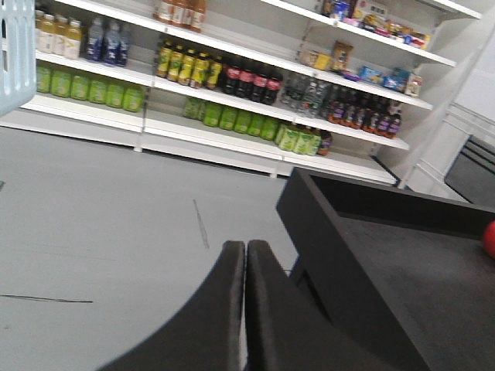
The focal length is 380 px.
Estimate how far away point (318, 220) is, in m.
0.634
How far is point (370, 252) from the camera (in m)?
0.697
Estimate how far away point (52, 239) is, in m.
1.474
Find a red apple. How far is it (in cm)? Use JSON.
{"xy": [489, 236], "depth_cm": 84.6}
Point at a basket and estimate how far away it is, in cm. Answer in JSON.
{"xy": [18, 57], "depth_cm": 37.7}
